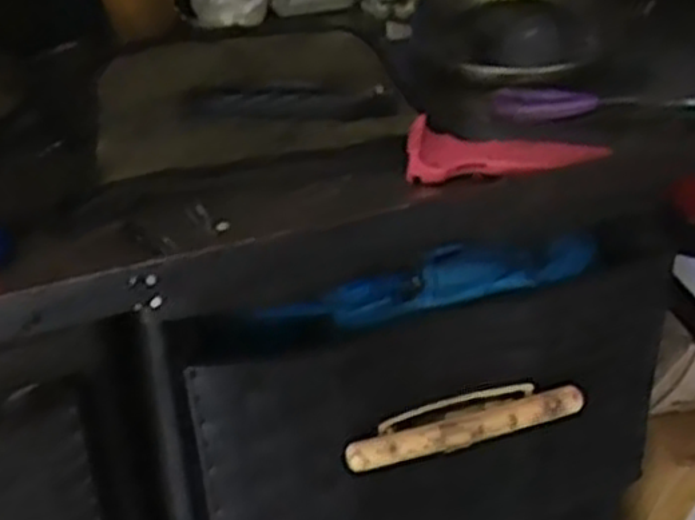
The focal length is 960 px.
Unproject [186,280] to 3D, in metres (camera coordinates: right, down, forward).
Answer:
(-0.085, 0.011, 0.502)

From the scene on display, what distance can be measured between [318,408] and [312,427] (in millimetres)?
13

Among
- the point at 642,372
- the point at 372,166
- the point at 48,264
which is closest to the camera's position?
the point at 48,264

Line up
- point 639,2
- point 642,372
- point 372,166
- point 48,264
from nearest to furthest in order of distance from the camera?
1. point 48,264
2. point 372,166
3. point 642,372
4. point 639,2

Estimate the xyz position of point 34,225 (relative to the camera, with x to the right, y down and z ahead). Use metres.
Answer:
(-0.176, -0.019, 0.530)

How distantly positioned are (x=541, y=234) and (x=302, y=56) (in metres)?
0.255

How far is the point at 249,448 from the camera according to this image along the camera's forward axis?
0.537 m

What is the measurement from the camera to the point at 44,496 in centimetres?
52.3

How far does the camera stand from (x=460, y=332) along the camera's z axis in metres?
0.549

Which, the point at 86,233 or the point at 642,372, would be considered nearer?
the point at 86,233

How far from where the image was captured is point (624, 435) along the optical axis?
0.632 m

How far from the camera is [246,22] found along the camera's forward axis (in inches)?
31.81

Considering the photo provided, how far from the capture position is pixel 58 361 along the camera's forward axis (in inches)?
19.58

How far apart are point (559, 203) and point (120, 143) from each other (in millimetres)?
275

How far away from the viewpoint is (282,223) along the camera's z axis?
0.521 metres

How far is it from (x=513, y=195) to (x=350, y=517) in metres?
0.215

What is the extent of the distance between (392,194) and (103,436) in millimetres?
215

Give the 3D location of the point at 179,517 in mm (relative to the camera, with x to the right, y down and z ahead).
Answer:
(-107, 164, 613)

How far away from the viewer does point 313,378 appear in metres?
0.524

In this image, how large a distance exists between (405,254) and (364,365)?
0.214 ft

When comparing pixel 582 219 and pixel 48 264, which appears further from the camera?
pixel 582 219

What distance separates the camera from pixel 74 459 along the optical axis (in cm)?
51.9
